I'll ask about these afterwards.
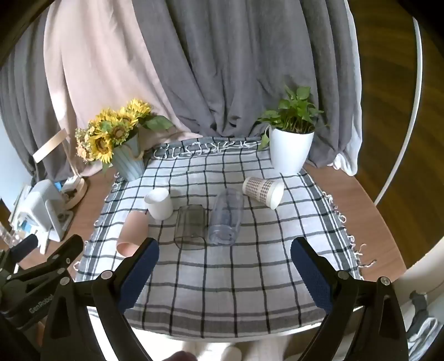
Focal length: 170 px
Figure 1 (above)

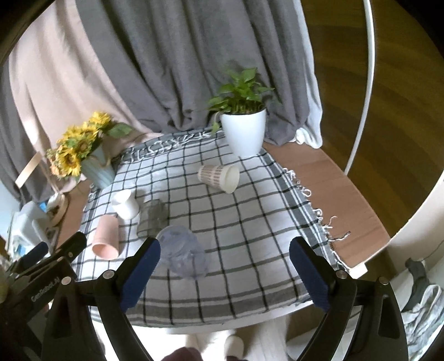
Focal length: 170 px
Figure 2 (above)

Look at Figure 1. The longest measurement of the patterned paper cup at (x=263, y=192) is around 106 mm.
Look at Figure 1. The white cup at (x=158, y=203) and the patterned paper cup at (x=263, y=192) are 253 mm apart.
